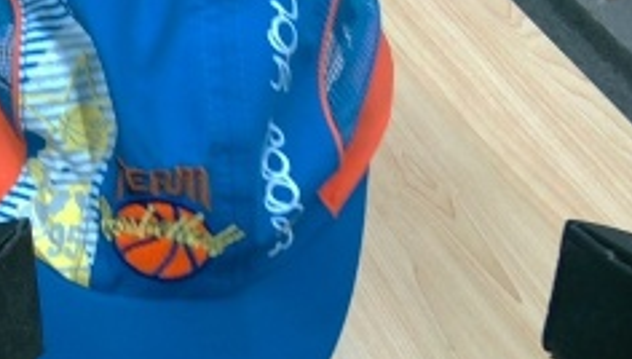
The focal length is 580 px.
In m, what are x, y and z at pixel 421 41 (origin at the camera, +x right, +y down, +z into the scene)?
(0.087, -0.116, 0.513)

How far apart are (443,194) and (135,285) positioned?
300 mm

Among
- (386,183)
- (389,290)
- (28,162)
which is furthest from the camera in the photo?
(386,183)

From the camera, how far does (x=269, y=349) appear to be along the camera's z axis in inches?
8.47

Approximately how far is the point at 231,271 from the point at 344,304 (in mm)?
70

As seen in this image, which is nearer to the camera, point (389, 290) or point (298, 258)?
point (298, 258)

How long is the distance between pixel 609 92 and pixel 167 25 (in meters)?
1.38

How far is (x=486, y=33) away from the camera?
0.53 meters

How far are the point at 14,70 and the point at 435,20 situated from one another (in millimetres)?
420

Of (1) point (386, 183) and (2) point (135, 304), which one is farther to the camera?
(1) point (386, 183)

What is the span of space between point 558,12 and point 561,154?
43.48 inches

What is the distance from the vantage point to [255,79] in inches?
6.73

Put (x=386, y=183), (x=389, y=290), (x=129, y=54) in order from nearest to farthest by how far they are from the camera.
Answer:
(x=129, y=54)
(x=389, y=290)
(x=386, y=183)

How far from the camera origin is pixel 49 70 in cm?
16.9

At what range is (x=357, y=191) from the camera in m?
0.23

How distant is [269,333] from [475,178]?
28.3 centimetres

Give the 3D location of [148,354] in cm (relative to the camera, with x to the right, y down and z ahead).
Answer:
(-5.9, 6.2, 19.6)

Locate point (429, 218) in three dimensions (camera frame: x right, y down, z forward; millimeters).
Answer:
(80, 28, 430)

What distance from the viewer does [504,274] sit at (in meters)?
0.42

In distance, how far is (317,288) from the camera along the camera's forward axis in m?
0.23

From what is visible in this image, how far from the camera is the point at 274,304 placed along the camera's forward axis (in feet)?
0.70

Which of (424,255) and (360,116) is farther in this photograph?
(424,255)

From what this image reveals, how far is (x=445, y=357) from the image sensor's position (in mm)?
383
